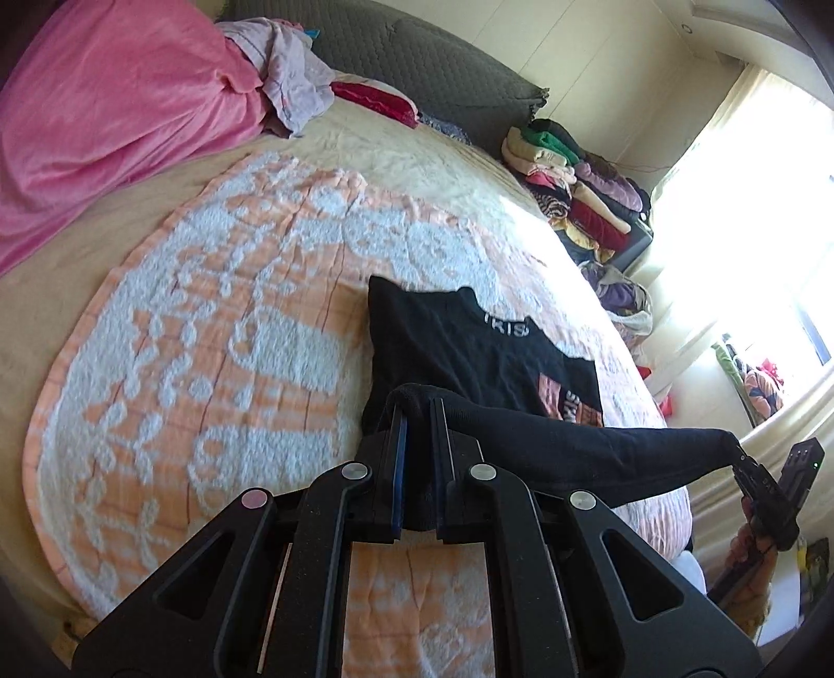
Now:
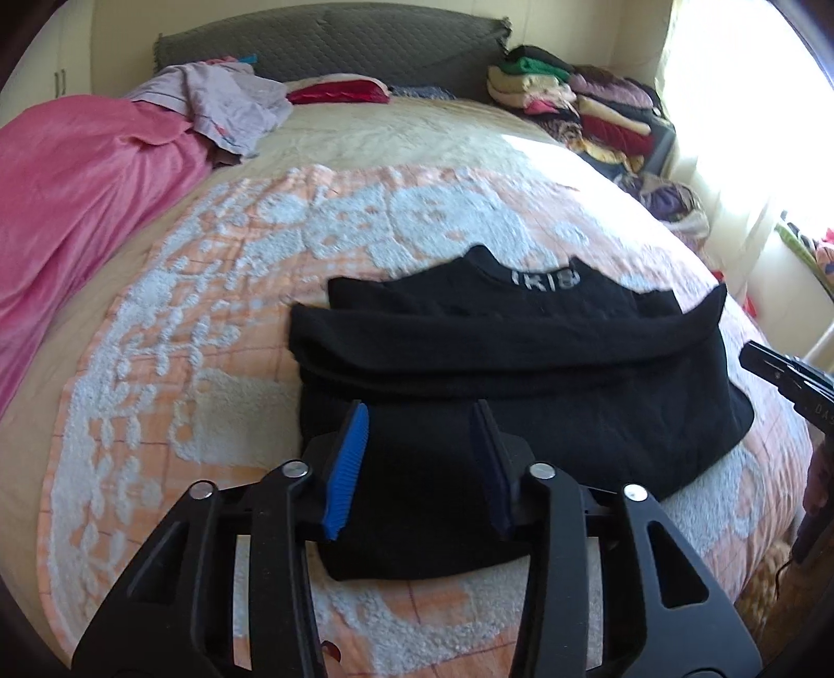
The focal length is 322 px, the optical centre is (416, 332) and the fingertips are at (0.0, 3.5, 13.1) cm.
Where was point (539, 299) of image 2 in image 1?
[498, 337]
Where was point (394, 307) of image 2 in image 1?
[415, 311]
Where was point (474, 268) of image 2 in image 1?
[463, 302]
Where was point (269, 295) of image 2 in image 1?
[321, 269]
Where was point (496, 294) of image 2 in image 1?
[472, 325]
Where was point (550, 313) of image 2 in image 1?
[504, 349]
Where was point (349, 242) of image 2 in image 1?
[377, 250]
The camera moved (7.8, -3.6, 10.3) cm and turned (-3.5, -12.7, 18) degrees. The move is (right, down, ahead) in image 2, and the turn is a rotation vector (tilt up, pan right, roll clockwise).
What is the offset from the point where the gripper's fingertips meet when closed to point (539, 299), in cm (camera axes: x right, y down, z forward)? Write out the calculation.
In image 1: (498, 337)
Lens distortion: too large to triangulate
Estimated depth: about 28.9 cm
Right of the camera: about 11.7 cm
Down from the camera: about -3.2 cm
From the fingertips = (right, down, depth) - fingertips = (11.7, -3.2, 28.9) - (0.0, 3.5, 13.1) = (11.7, -6.7, 15.8) cm
Is that point where the fingertips would close? no
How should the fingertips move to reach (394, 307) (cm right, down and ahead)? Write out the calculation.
In image 1: (415, 311)
Lens distortion: small
Without the rotation = (415, 311) rotated by (3.5, 12.7, -18) degrees = (477, 281)
Disparity in x = 477 - 394 = 83 px
Pixels from centre = 477 - 416 = 61 px
Depth = (focal length * move right - pixels from centre * move ahead) / disparity = (322 * 7.8 - 61 * 10.3) / 83 = (2511.6 - 628.3) / 83 = 1883.3 / 83 = 22.7 cm
Right of the camera = (x - centre x) * depth / focal length = (394 - 416) * 22.7 / 322 = -1.6 cm
Down from the camera = (y - centre y) * depth / focal length = (307 - 332) * 22.7 / 322 = -1.8 cm
From the fingertips = (right, down, depth) - fingertips = (-1.6, -1.8, 22.7) - (0.0, 3.5, 13.1) = (-1.6, -5.3, 9.6) cm
Is that point where the fingertips would close? no
